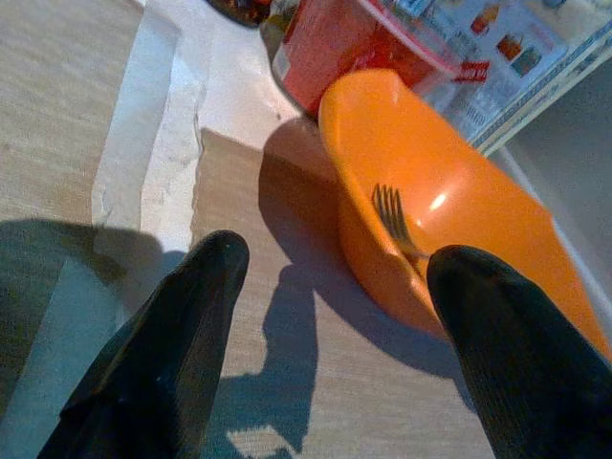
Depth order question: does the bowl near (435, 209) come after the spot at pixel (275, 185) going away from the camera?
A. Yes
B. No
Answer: A. Yes
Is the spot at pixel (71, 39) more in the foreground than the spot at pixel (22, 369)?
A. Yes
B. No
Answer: B. No
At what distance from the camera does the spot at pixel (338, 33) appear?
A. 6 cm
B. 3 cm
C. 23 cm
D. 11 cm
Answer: C. 23 cm
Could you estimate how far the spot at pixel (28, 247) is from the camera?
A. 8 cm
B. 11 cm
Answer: B. 11 cm
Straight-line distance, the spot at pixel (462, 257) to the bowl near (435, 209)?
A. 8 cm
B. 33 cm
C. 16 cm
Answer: C. 16 cm
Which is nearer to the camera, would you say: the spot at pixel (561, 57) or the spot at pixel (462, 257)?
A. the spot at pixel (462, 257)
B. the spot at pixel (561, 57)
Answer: A. the spot at pixel (462, 257)
